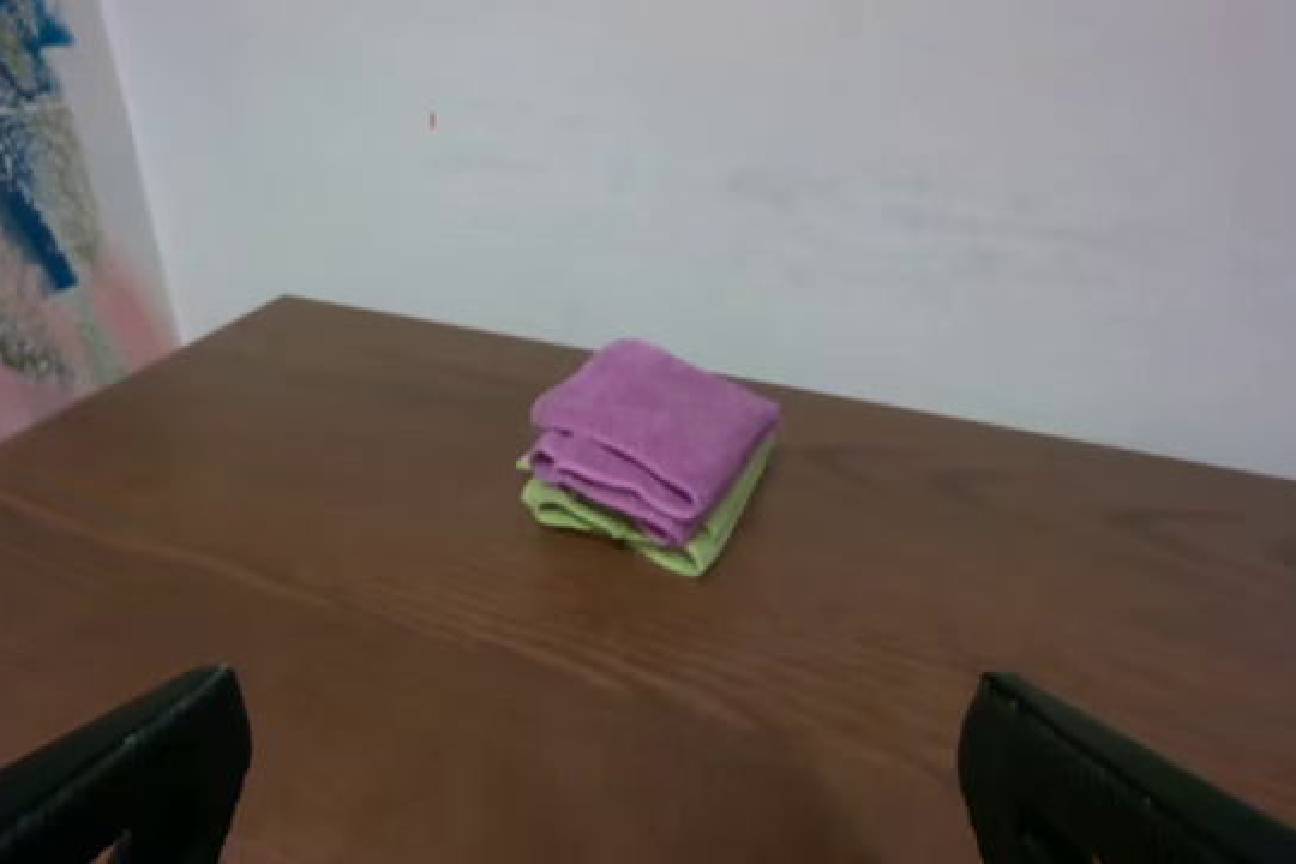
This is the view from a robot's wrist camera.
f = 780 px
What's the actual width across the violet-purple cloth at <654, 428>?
Around 0.118 m across.
